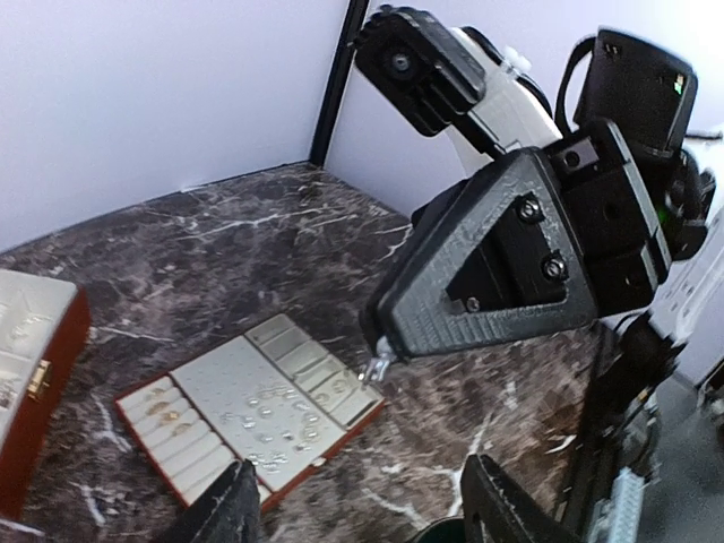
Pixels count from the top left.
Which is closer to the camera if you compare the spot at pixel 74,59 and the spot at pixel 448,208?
The spot at pixel 448,208.
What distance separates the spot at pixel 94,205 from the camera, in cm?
52.0 cm.
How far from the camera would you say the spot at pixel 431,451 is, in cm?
35.6 cm.
